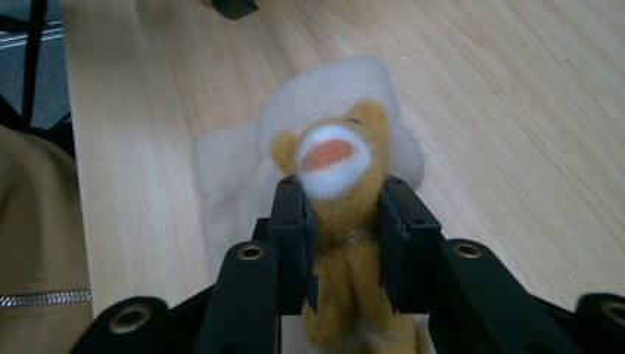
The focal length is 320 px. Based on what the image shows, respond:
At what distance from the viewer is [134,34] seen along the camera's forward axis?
0.290m

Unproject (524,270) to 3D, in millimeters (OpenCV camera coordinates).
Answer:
(140, 62, 209)

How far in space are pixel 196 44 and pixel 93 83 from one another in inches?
3.59

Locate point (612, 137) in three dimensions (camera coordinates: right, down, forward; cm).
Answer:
(24.0, -3.1, 25.5)

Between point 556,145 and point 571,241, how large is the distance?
0.078 m

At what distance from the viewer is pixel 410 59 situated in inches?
11.20

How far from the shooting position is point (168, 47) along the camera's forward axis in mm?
285

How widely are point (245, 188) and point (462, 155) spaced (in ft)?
0.540

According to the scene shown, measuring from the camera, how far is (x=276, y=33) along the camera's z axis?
294 millimetres

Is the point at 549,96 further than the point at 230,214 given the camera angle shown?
Yes

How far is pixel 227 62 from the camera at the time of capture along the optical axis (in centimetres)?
27.8

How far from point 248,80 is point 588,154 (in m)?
0.278

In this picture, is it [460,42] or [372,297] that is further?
[460,42]

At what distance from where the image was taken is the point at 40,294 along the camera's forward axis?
0.666ft

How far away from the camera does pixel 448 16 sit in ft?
1.014

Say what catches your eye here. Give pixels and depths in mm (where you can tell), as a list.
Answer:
- tan sleeve (36, 221): 225 mm
- tan plush animal (333, 158)

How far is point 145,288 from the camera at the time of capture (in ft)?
0.655

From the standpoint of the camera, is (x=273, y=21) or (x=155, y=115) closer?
(x=155, y=115)
